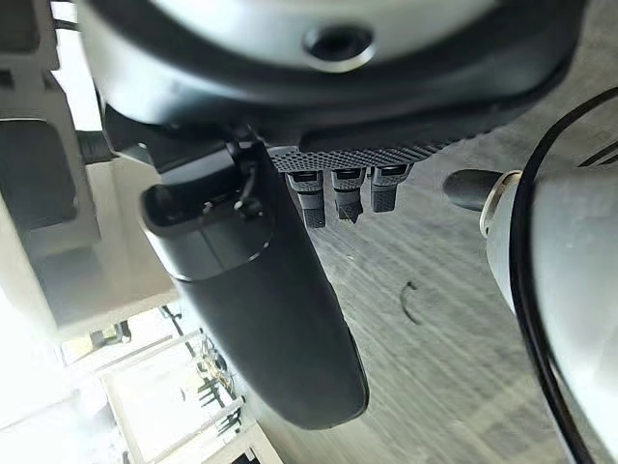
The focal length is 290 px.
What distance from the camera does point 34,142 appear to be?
0.477 ft

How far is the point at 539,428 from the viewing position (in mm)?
622

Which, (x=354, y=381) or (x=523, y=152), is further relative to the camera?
(x=523, y=152)

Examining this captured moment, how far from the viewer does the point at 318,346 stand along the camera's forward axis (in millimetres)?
86

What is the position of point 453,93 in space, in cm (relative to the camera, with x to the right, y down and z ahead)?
(2.6, -2.6, 5.2)

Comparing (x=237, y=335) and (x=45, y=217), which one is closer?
(x=237, y=335)

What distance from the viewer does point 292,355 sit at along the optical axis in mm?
84

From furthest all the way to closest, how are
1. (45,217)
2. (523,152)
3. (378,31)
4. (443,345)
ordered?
(443,345), (523,152), (45,217), (378,31)

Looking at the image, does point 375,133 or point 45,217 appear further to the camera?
point 45,217

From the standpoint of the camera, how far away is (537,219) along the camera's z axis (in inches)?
5.14

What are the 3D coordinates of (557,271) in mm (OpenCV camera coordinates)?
(98, 11, 115)

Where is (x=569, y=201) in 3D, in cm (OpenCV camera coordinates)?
(10.5, -1.6, 11.7)

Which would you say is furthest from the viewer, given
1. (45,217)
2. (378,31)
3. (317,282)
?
(45,217)

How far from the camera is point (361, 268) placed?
0.935 meters

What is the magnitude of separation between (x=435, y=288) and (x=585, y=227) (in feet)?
2.244

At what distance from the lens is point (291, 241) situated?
7.5cm

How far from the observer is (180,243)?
65 mm

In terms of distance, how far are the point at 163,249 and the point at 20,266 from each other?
164 millimetres

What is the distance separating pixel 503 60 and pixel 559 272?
0.103m

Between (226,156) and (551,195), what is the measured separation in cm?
14.0

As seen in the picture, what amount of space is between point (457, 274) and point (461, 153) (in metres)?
0.273

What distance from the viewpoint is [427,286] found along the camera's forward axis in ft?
2.489

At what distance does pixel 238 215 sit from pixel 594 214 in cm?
12.5
